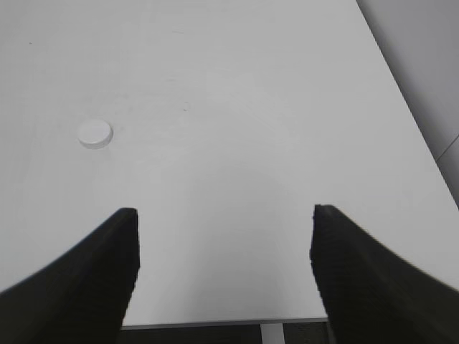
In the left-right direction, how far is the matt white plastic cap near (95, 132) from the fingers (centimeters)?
About 15.8 cm left.
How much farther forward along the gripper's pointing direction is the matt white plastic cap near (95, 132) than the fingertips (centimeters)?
31.6 cm in the pointing direction.
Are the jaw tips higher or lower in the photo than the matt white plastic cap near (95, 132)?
The jaw tips are lower in the photo.
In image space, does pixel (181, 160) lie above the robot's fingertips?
Yes.
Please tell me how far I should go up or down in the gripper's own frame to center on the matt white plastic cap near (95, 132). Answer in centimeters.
Move the gripper 7.7 cm down.
